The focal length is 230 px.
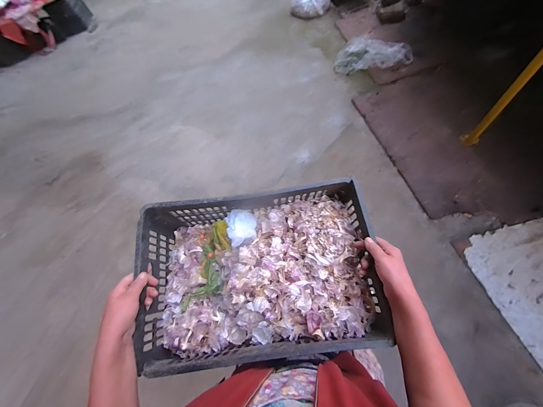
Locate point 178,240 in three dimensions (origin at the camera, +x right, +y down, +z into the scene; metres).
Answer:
(-0.257, 0.101, 0.641)

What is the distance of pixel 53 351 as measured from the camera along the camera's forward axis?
5.405 ft

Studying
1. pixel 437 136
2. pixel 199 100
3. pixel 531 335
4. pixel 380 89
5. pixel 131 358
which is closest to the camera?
pixel 131 358

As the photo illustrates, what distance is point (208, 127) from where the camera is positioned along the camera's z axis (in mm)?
2245

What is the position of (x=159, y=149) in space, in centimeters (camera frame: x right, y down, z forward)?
(-105.5, -50.5, 220.1)

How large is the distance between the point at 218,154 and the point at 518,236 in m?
2.068

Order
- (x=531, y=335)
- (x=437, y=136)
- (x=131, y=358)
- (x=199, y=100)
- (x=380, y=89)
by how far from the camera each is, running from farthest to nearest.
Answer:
(x=199, y=100), (x=380, y=89), (x=437, y=136), (x=531, y=335), (x=131, y=358)

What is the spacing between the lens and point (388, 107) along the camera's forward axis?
1.912m

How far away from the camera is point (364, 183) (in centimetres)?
164.2

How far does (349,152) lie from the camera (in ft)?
5.684

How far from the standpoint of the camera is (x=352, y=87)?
6.671 ft

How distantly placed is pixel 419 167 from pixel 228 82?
1.933 m

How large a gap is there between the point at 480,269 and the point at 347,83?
5.553ft

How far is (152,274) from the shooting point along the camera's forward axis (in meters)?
0.525

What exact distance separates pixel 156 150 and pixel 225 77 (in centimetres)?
105.6

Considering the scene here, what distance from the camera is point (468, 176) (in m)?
1.466

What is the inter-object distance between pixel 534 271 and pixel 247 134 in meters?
2.043

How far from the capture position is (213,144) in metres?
2.124

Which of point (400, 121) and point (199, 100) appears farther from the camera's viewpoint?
point (199, 100)

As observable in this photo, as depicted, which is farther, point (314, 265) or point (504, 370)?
point (504, 370)

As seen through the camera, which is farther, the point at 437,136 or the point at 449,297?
the point at 437,136

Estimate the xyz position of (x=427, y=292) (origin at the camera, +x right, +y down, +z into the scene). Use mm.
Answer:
(901, 514, 1344)

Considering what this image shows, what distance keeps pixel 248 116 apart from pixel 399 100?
4.237 ft
